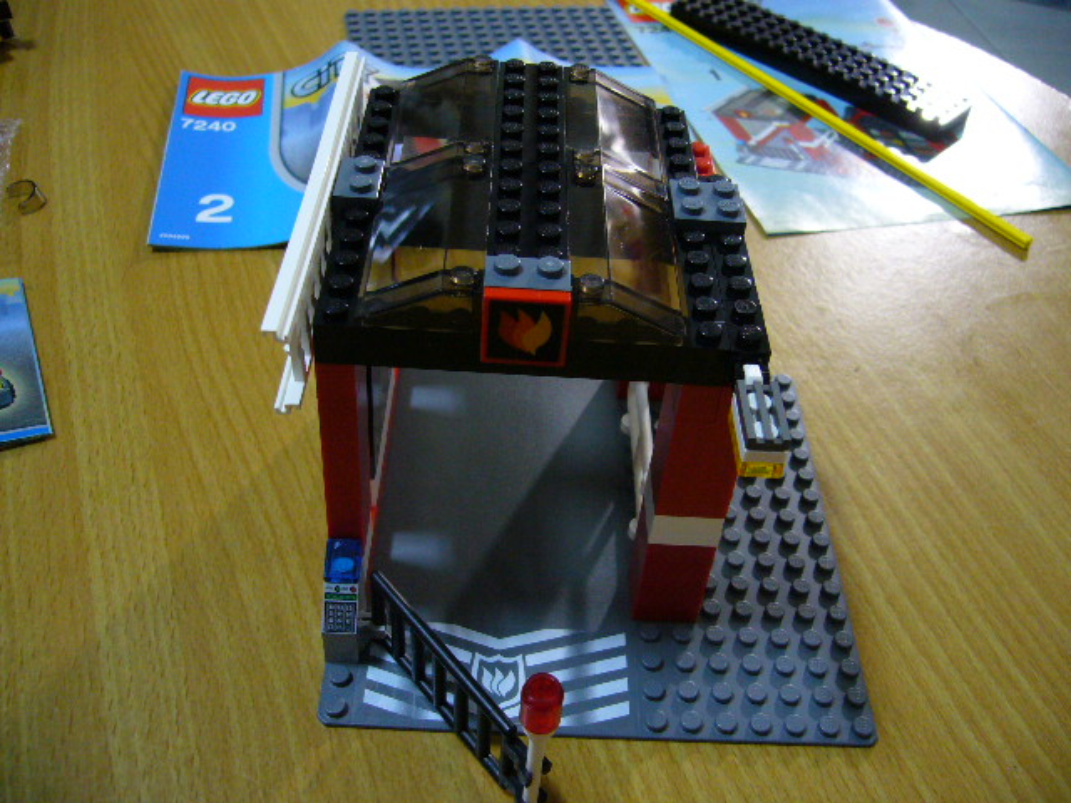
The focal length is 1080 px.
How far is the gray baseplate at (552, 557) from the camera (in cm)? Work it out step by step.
Endpoints: (318, 712), (877, 729)
Actual size: about 15.1 cm
Apparent size = sqrt((877 - 318)^2 + (729 - 712)^2) = 559 px
Depth = focal length * actual size / apparent size = 1080 * 15.1 / 559 = 29.2 cm
